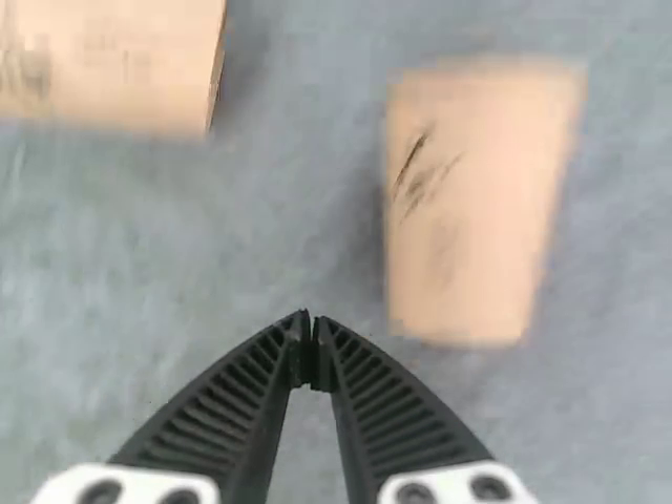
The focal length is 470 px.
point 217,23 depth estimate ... 155 mm
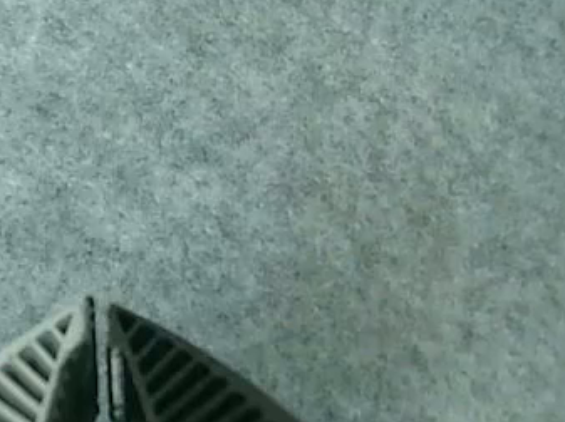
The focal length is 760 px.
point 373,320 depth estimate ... 194 mm
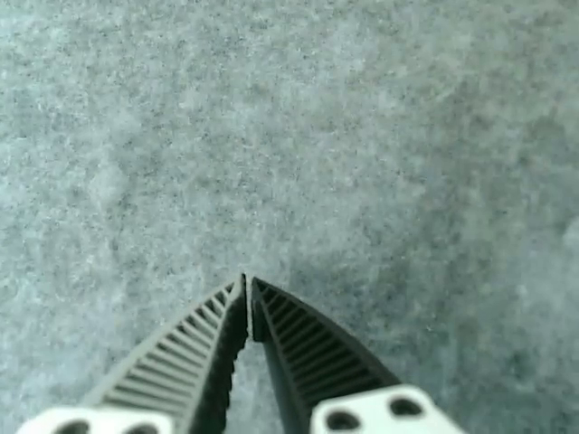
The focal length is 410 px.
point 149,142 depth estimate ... 169 mm
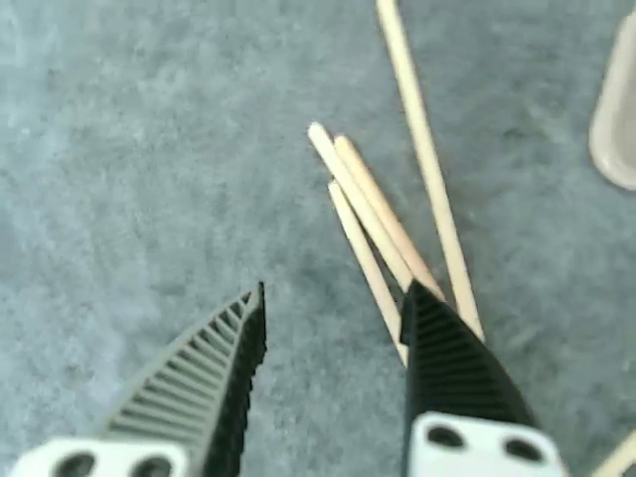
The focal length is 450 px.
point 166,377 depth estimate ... 92 mm
